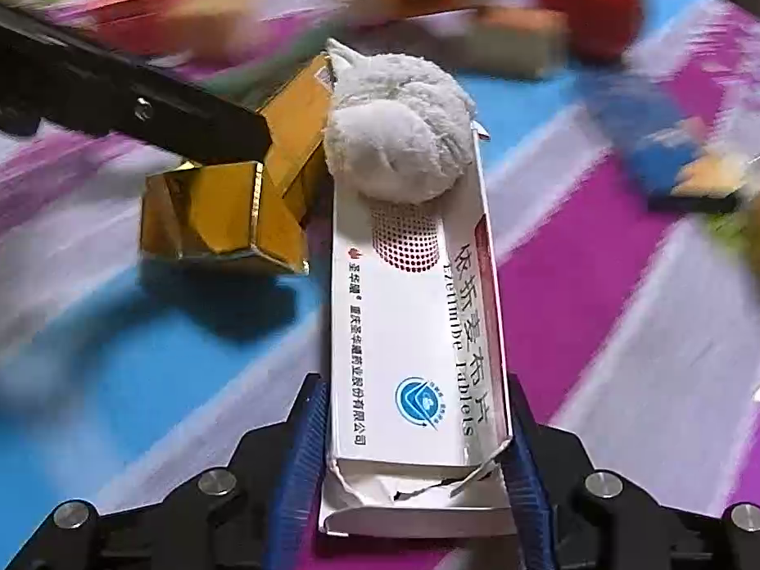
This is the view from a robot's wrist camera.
Of the two, the white tablet box and the striped cloth, the one nearest the camera is the white tablet box.
Of the two, the apple and the plush ball, the one nearest the camera is the plush ball.
The real width of the plush ball is roughly 43 mm.
